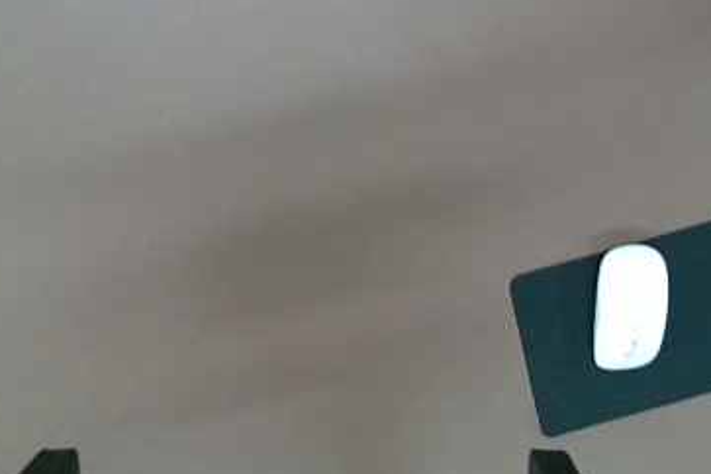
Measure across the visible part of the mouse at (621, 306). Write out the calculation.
Actual size ≈ 5.8 cm
Opposite edges: (596, 306), (666, 306)
Apparent size = 666 − 596 = 70 px
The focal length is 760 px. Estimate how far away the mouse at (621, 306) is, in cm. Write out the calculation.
Distance = focal length × actual size / apparent size = 760 × 5.8 / 70 = 63.0 cm
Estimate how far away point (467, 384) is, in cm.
64.9
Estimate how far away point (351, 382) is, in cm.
63.9
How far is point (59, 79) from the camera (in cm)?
54.8
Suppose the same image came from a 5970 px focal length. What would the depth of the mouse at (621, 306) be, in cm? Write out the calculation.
Distance = focal length × actual size / apparent size = 5970 × 5.8 / 70 = 494.7 cm
